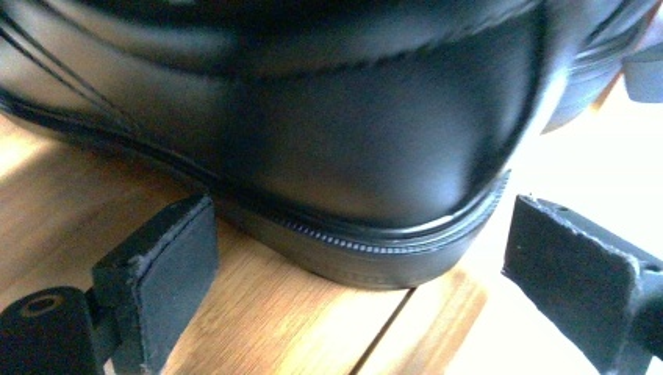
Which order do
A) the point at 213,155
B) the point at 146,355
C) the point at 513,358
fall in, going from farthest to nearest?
the point at 513,358 → the point at 213,155 → the point at 146,355

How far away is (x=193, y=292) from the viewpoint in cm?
8.2

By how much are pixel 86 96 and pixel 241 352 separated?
0.083m

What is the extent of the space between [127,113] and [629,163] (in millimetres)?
180

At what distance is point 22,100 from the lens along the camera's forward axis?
0.344 ft

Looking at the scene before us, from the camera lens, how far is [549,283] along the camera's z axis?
77 millimetres

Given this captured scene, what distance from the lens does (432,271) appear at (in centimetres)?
10.4

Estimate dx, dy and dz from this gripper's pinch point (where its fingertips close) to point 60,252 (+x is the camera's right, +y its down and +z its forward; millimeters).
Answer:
(-105, 15, 4)

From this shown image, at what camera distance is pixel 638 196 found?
0.130 m

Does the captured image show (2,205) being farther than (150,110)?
Yes

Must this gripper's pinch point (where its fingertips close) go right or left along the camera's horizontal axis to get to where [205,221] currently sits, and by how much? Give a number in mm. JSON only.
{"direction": "left", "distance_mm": 41}

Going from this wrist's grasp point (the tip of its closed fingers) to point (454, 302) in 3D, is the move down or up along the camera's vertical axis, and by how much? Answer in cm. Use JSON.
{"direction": "down", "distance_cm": 3.0}

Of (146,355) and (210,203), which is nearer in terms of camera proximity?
(146,355)

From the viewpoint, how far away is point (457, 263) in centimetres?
11.3

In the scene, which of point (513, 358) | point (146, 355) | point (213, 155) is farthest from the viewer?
point (513, 358)

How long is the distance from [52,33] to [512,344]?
0.482 feet

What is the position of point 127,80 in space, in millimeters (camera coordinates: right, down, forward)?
(-44, -23, 72)

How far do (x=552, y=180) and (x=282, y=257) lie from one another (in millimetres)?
103

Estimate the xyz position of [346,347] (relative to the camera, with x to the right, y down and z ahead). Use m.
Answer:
(0.004, 0.049, 0.103)

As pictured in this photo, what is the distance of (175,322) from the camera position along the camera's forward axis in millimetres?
74

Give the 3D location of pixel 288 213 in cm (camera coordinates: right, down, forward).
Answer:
(-1.2, 0.7, 9.1)

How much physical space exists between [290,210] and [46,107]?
0.081 m

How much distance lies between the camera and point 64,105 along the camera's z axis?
96 mm

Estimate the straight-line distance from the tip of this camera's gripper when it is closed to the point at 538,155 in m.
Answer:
0.081

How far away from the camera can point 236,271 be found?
11.4cm

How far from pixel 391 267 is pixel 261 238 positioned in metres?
0.039

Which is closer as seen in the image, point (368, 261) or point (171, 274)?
point (171, 274)
